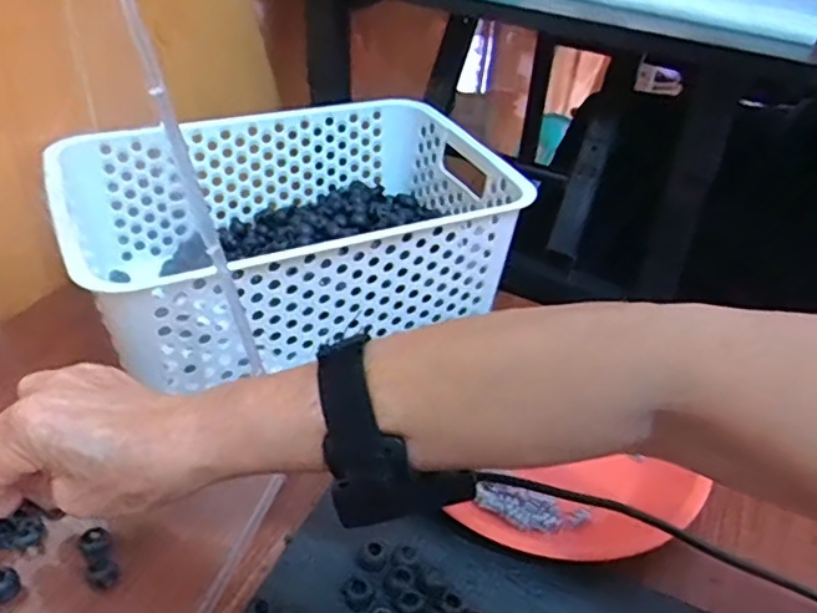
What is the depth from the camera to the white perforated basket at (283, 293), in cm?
53.7
